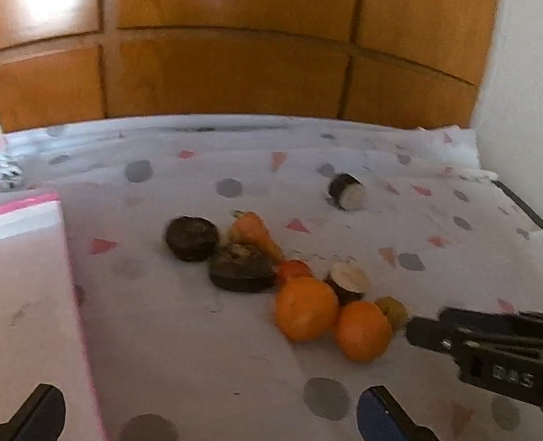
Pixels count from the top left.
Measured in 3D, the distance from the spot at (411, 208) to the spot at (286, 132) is 22.1 cm.
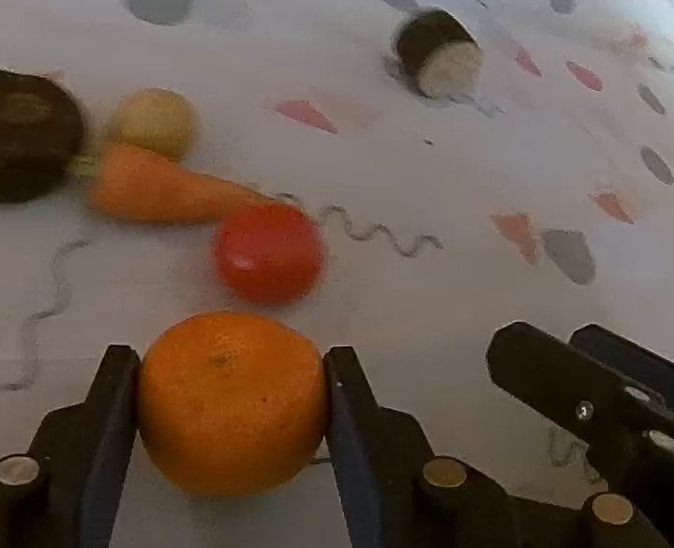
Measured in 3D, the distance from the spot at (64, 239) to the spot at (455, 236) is 13.3 cm.
